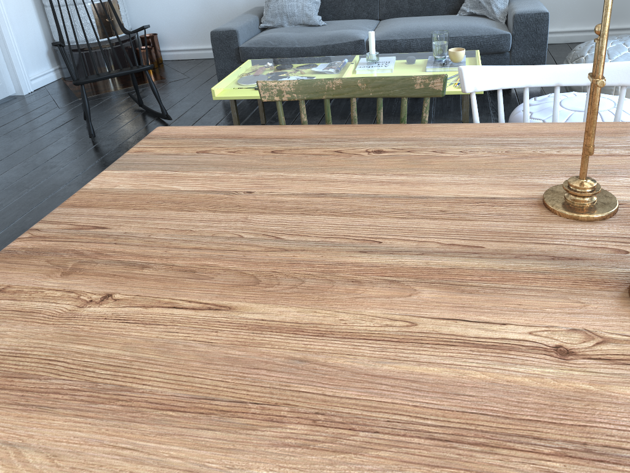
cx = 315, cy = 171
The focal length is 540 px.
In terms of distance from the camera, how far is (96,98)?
446cm

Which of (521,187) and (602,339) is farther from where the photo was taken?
(521,187)

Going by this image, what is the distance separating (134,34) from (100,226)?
465cm

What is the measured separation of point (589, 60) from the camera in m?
3.04

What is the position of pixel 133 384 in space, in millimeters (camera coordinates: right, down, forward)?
(-212, 248, 633)

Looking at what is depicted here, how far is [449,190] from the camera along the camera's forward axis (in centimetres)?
99

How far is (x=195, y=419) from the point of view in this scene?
1.90ft

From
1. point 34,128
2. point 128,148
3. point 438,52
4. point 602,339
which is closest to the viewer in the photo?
point 602,339

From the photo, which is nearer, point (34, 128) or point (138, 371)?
point (138, 371)

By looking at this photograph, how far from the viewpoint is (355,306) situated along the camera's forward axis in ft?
2.37

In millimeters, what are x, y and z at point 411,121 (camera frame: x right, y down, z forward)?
(583, -304, 3279)

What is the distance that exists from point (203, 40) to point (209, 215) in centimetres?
463

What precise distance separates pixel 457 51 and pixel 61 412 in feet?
8.87

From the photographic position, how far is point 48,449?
562 millimetres

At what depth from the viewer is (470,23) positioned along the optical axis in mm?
3802

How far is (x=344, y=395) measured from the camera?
59 centimetres

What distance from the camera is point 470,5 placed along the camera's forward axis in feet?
13.3

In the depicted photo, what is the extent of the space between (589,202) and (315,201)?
0.46 metres

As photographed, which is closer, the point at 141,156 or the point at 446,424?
the point at 446,424

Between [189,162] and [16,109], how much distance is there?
384cm

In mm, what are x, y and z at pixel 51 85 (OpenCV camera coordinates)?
(-2442, -801, 5017)

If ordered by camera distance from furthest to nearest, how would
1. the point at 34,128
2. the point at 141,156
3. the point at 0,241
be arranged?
the point at 34,128
the point at 0,241
the point at 141,156

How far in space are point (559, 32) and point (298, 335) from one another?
460 centimetres
